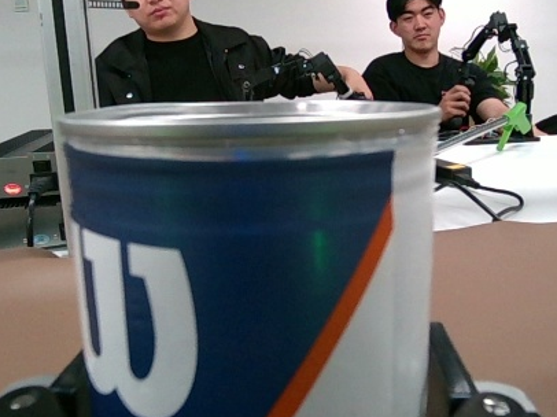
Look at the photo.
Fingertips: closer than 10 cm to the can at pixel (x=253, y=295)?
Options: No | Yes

Yes

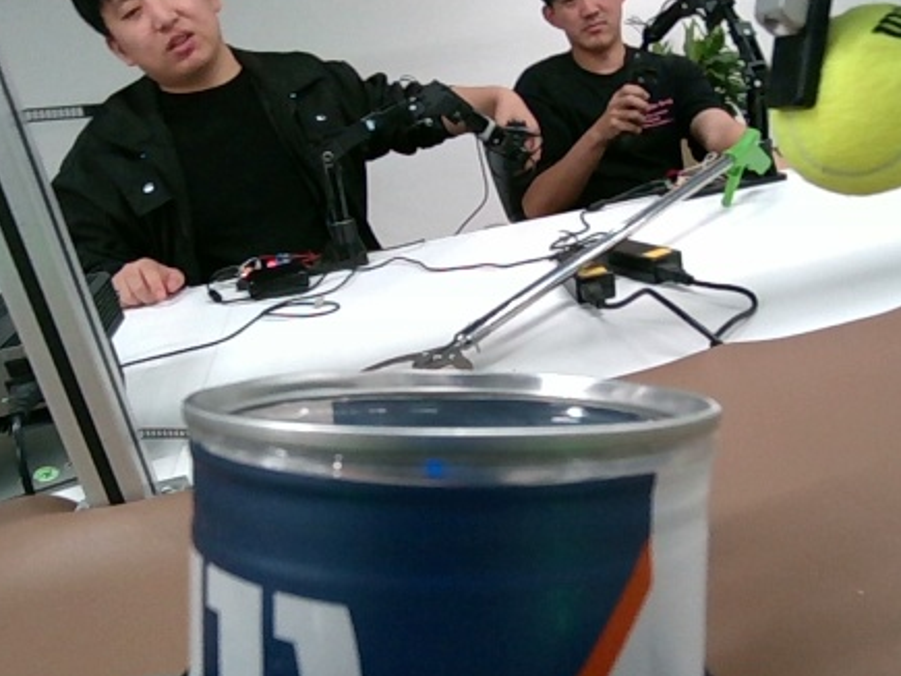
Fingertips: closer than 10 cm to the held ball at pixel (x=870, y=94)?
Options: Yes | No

No

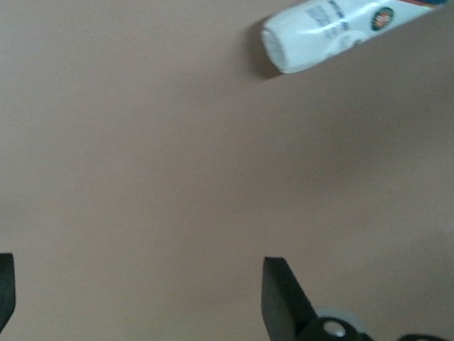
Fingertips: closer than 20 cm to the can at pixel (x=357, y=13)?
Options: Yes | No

No

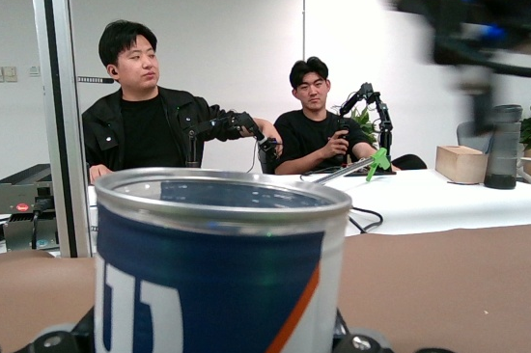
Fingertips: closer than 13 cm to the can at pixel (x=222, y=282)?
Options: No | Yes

Yes

